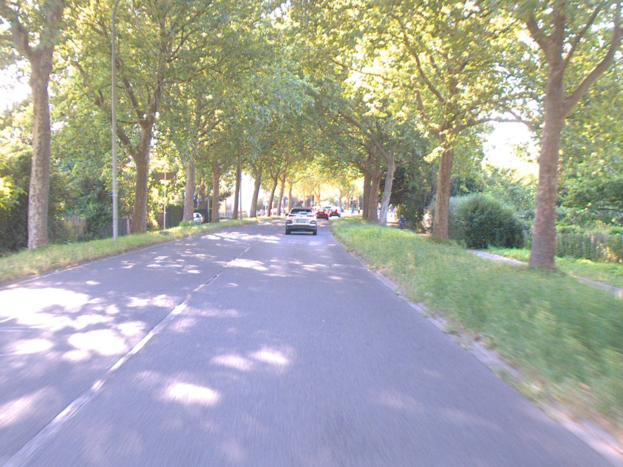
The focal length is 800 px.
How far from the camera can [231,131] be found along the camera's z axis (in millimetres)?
52879

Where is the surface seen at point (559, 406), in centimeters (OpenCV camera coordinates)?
(194, 129, 640)

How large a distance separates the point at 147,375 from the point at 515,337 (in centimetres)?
345

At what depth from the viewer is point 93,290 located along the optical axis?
14225 mm

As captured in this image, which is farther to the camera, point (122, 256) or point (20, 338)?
point (122, 256)

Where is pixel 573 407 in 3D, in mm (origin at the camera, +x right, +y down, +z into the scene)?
(1996, 1263, 6222)

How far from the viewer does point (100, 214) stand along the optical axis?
5423 centimetres

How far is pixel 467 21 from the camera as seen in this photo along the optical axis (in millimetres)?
23229

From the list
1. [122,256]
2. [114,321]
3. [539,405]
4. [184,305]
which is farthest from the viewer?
[122,256]

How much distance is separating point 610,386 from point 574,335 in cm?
87

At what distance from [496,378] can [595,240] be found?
36.0m

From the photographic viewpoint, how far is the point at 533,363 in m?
7.62

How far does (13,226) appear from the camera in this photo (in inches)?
1497

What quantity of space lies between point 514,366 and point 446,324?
302cm

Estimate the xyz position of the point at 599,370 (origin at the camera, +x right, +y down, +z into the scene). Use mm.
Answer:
(2272, 1025, 6441)

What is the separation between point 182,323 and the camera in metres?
10.4

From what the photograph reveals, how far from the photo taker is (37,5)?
1874 centimetres

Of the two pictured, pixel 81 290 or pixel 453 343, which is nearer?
pixel 453 343

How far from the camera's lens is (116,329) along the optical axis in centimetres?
988

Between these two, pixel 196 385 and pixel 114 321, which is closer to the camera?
pixel 196 385

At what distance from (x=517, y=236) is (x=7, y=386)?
44.3 metres

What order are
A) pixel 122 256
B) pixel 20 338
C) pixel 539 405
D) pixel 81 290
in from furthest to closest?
pixel 122 256, pixel 81 290, pixel 20 338, pixel 539 405

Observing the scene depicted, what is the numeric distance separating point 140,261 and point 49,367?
13987mm
